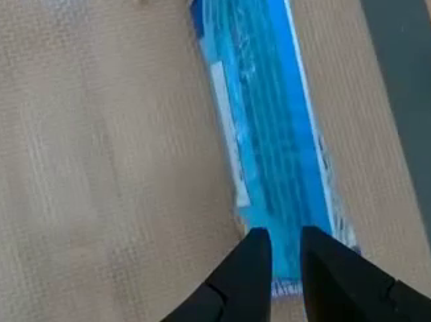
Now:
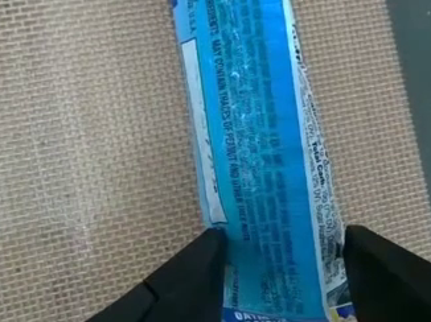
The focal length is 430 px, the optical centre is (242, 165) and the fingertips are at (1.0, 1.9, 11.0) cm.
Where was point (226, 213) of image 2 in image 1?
[251, 197]
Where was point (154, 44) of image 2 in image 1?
[182, 69]
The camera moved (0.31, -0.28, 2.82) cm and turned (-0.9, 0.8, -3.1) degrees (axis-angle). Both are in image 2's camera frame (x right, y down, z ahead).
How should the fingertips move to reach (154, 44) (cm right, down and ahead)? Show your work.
In image 1: (182, 69)
Lens distortion: small
Without the rotation = (182, 69) rotated by (0.9, -0.8, 3.1) degrees = (181, 58)
Parallax in x = 181 - 154 = 27 px
Pixels from centre = 181 - 242 = -61 px
Depth = (focal length * move right - pixels from centre * move ahead) / parallax = (430 * 0.31 - (-61) * 2.82) / 27 = (133.3 - (-172.02)) / 27 = 305.32 / 27 = 11.3 cm
Right of the camera = (x - centre x) * depth / focal length = (154 - 242) * 11.3 / 430 = -2.3 cm
Down from the camera = (y - centre y) * depth / focal length = (44 - 165) * 11.3 / 430 = -3.2 cm
Offset = (right, down, depth) - fingertips = (-2.3, -3.2, 11.3) - (1.0, 1.9, 11.0) = (-3.3, -5.1, 0.3) cm
Between the fingers? no
